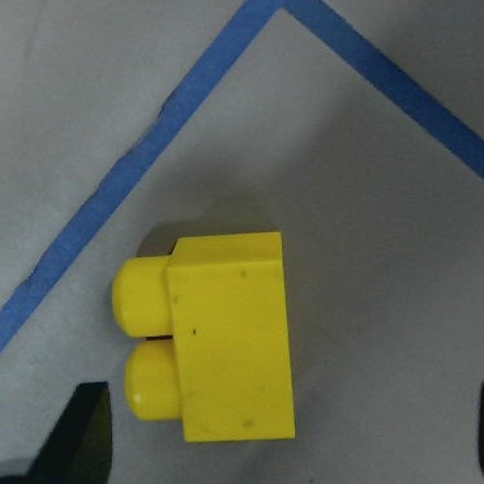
axial distance tip to the yellow block at (225, 321) (cm): 3.0
tool-frame up/down offset to the yellow block at (225, 321) (cm): 0.8 up
lateral correction for the yellow block at (225, 321) (cm): 2.1 to the left
